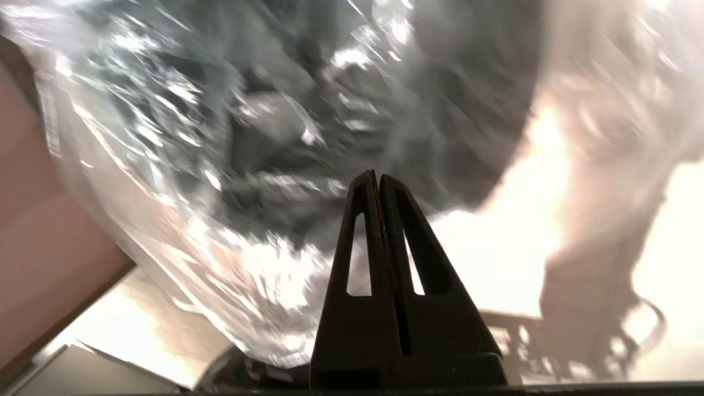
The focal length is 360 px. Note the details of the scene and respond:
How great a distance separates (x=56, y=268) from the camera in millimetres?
668

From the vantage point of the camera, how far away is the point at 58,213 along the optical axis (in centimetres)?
66.8

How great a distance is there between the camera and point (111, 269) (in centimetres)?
75.8

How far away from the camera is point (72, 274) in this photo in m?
0.691

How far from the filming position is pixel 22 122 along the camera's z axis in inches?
24.09

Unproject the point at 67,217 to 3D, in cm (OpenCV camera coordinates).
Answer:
(-55.0, 3.7, 68.4)

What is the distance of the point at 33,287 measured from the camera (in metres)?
0.635

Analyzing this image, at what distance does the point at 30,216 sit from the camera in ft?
2.059

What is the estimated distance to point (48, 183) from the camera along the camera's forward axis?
2.139ft

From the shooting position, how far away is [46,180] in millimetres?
648
